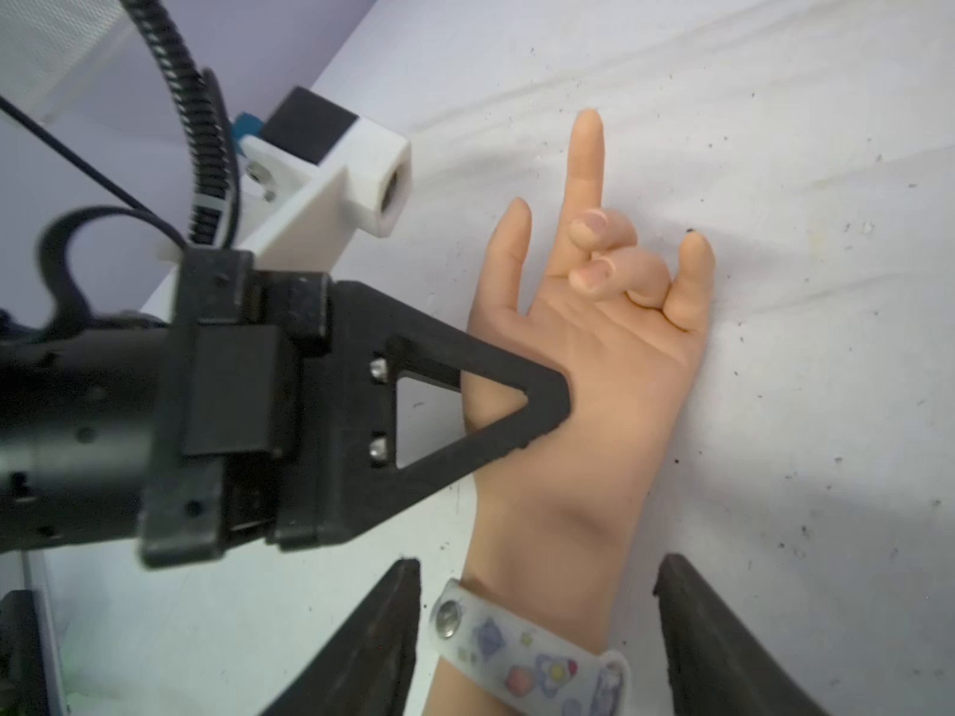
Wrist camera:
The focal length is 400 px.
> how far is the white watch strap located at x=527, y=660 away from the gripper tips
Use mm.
26
